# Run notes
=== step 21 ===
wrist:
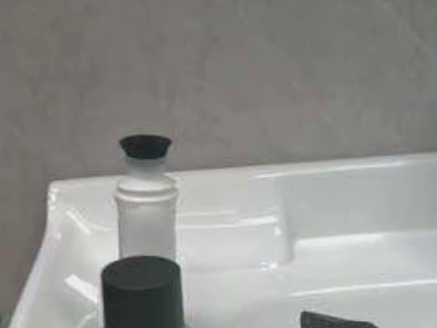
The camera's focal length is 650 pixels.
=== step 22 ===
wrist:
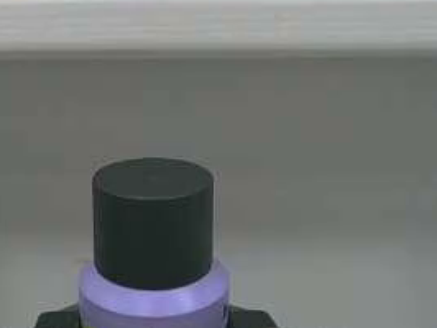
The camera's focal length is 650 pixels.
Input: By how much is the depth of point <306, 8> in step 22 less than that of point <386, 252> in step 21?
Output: 14.9 in
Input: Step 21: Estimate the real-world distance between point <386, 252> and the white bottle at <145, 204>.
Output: 11.2 in
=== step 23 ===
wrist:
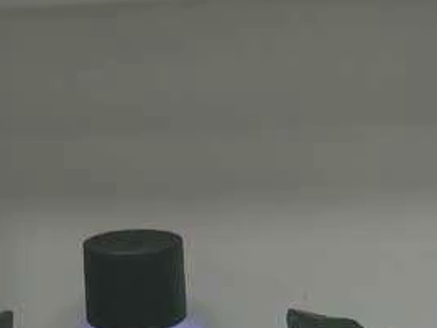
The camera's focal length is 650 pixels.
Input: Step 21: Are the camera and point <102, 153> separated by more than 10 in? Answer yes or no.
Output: yes
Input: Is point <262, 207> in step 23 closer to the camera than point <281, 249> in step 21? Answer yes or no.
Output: yes
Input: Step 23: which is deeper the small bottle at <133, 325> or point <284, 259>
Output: point <284, 259>
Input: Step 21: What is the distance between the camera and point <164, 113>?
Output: 23.3 in
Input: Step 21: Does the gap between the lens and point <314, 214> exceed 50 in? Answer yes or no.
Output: no
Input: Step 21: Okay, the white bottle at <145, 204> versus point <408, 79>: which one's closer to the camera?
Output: the white bottle at <145, 204>
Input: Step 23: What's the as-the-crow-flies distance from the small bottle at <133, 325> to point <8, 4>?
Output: 5.3 in
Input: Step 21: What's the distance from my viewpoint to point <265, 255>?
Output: 22.3 in
